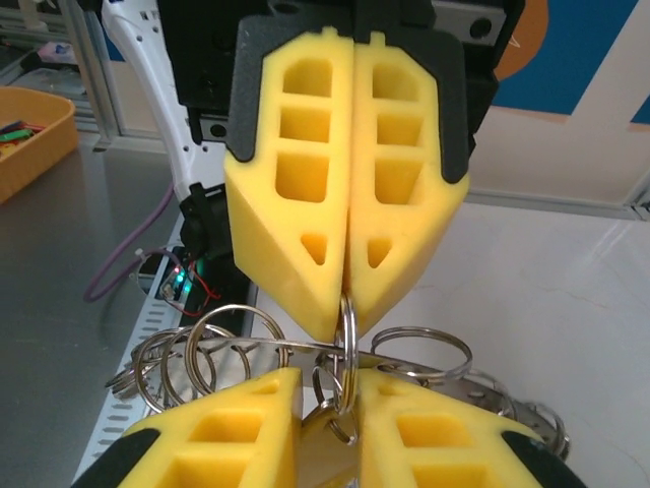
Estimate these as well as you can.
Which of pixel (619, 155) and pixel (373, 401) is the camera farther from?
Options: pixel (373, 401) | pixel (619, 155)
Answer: pixel (619, 155)
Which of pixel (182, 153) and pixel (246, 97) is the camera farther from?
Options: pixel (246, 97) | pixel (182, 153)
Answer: pixel (182, 153)
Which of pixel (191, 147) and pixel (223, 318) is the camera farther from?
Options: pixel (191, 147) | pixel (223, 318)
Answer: pixel (223, 318)
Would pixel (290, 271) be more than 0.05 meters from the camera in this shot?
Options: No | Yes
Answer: Yes
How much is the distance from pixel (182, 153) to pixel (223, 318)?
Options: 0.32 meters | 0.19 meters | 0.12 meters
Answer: 0.19 meters
